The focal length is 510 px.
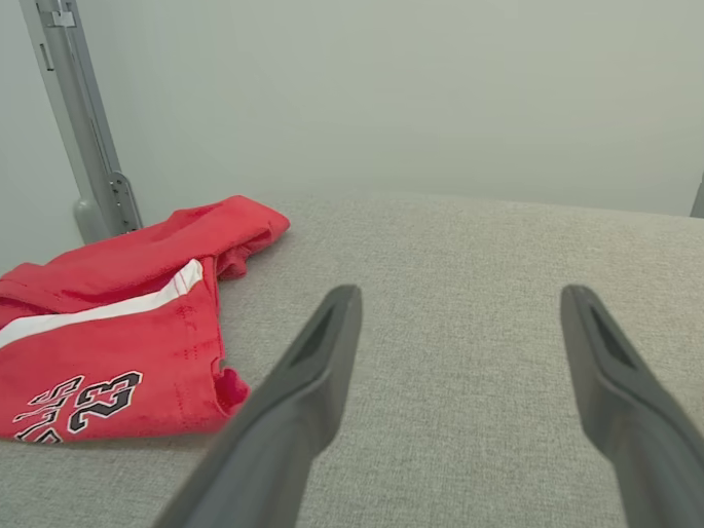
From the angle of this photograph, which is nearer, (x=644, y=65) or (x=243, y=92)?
(x=644, y=65)

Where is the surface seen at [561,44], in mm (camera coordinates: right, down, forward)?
(288, -305, 660)

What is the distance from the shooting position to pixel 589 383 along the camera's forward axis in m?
0.080

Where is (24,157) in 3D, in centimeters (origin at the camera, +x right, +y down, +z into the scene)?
(-42.3, -13.8, 72.2)

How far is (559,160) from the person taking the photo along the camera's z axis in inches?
29.02

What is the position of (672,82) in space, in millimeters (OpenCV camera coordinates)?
(444, -256, 639)

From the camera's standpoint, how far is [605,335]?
8.5 centimetres

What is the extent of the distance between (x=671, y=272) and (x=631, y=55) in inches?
17.48

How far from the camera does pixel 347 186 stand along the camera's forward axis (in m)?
0.854

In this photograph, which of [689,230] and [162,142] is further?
[162,142]

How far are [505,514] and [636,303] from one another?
18.1 cm

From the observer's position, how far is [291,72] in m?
0.786

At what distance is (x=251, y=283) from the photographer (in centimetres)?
37.6

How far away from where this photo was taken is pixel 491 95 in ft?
2.362

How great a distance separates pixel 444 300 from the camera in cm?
33.1

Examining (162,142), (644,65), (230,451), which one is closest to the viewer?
(230,451)

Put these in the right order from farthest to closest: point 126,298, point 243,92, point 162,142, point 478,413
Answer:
point 162,142
point 243,92
point 126,298
point 478,413

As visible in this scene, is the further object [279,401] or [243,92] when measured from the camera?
[243,92]

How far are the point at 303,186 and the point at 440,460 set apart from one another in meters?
0.695

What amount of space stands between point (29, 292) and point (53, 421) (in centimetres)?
12.0

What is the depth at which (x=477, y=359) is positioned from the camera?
28.1 cm

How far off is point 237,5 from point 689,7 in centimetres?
62.1

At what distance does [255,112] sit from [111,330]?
0.588m
